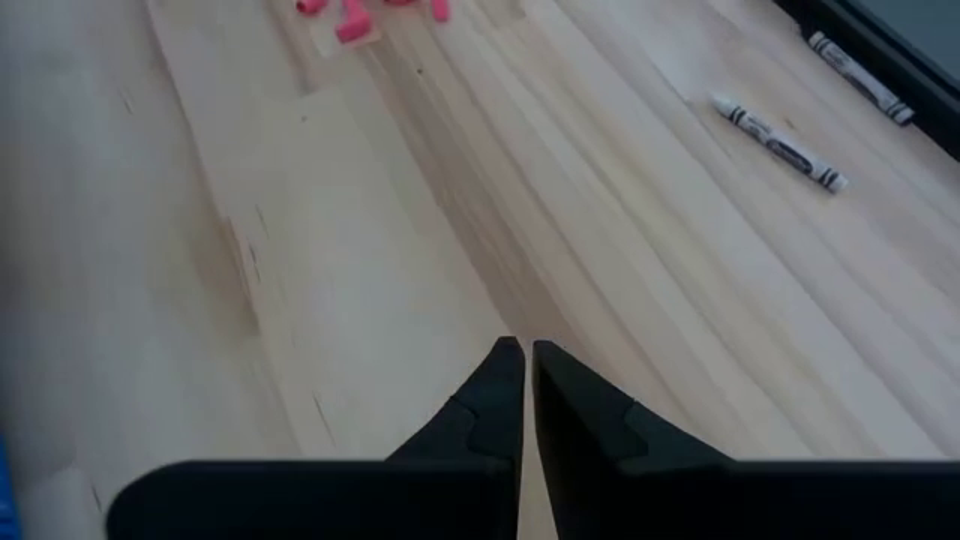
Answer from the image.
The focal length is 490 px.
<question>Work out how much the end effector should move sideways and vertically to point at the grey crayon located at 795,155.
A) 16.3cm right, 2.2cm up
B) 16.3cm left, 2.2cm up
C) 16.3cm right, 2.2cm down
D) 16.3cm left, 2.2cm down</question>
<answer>A) 16.3cm right, 2.2cm up</answer>
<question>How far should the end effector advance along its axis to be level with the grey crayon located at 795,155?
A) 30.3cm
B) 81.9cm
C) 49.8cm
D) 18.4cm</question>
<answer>D) 18.4cm</answer>
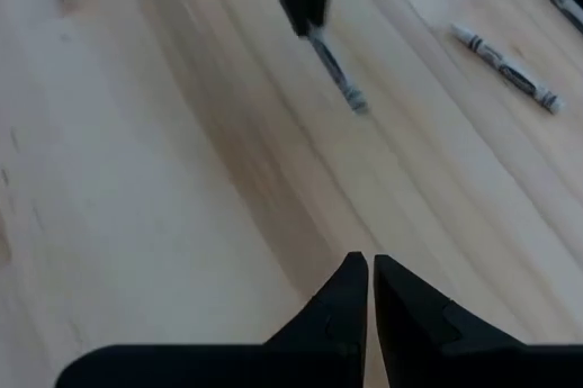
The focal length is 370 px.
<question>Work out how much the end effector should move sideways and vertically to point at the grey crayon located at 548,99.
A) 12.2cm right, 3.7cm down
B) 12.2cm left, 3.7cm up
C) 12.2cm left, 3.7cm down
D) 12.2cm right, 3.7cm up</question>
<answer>D) 12.2cm right, 3.7cm up</answer>
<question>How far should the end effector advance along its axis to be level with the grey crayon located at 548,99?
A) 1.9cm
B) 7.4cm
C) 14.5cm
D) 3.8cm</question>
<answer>C) 14.5cm</answer>
